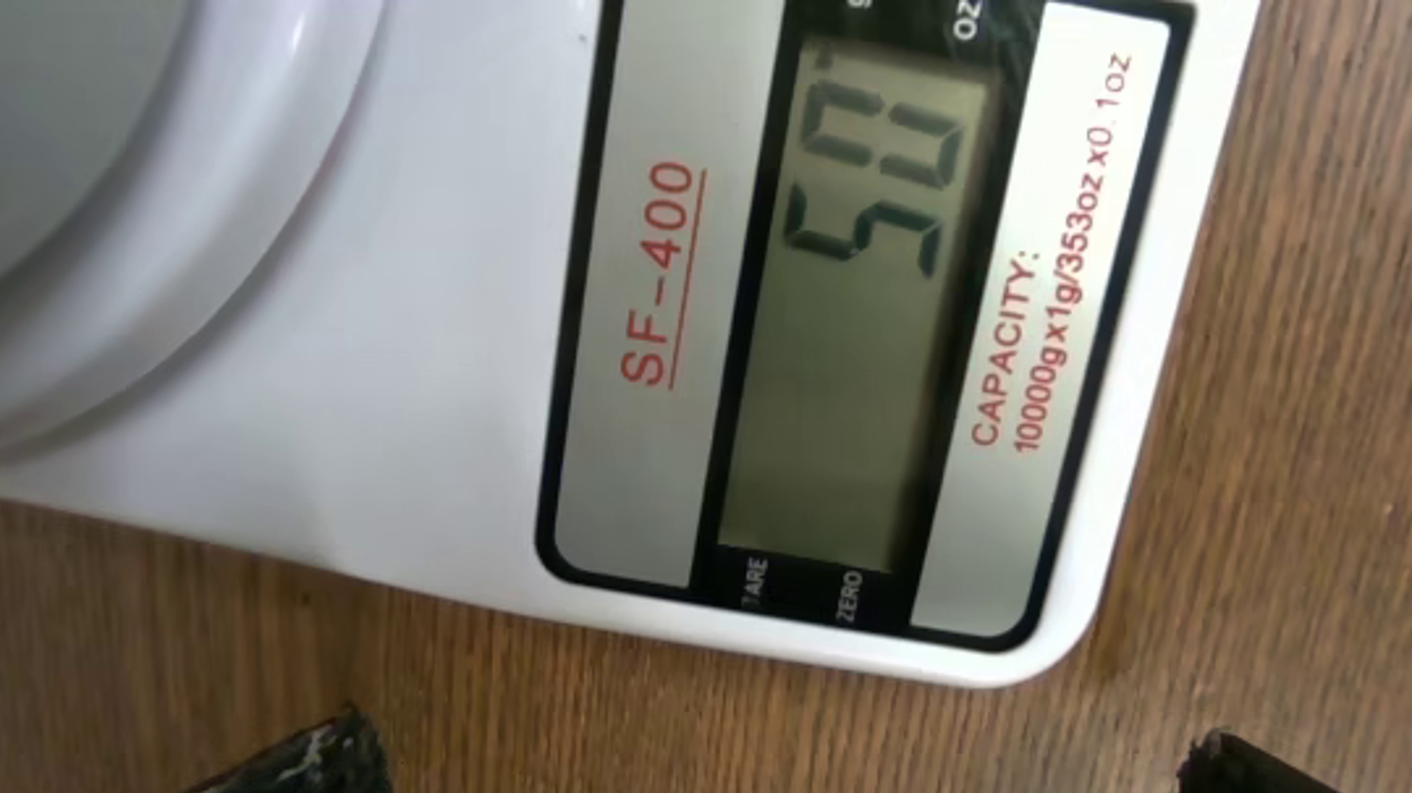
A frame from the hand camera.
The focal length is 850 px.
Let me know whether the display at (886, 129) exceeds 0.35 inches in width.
yes

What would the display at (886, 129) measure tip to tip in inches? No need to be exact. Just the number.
2

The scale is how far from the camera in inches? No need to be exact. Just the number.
4

